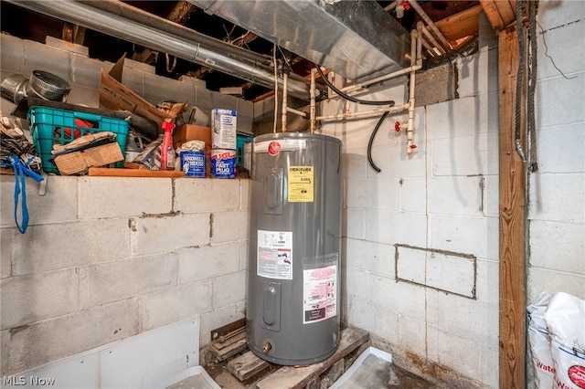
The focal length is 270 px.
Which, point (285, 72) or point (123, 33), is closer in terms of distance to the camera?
point (123, 33)

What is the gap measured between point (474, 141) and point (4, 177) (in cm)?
208

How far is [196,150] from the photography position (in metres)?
1.61

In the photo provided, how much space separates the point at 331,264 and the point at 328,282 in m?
0.10

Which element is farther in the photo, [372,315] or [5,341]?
[372,315]

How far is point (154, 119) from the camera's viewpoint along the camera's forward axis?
1706 mm

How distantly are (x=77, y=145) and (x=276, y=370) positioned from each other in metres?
1.49

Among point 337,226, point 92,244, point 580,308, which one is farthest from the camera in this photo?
point 337,226

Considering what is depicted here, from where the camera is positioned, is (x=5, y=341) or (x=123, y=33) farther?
(x=123, y=33)

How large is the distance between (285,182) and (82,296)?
1.08m

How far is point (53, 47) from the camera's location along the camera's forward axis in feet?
5.57

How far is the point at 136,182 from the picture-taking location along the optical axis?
1.37 m

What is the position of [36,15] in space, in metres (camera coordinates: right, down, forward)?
(-1.68, -1.18, 1.76)

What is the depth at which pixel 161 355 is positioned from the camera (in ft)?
4.73

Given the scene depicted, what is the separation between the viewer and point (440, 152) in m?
1.45

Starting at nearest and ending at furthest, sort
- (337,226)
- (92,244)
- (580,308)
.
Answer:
1. (580,308)
2. (92,244)
3. (337,226)

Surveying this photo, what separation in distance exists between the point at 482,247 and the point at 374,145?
81 centimetres

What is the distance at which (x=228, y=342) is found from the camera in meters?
1.62

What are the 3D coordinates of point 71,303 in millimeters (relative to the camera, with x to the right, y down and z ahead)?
(-985, 487, 1194)

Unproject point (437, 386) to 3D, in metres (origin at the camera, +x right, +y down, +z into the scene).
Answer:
(0.78, 1.03, 1.44)

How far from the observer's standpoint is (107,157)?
1.31 meters

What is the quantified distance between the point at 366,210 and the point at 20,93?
2080mm

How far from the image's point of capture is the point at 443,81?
146 centimetres
